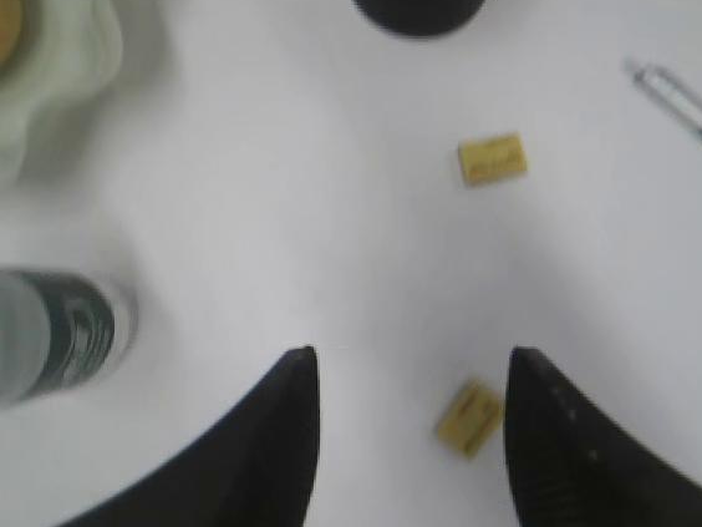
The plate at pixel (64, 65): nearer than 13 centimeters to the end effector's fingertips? no
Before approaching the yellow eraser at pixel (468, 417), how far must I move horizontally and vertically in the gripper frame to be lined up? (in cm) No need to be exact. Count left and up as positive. [-3, -11]
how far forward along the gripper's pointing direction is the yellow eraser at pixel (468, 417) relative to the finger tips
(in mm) 140
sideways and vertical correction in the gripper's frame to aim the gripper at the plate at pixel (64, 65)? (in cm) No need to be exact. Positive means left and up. [17, 4]
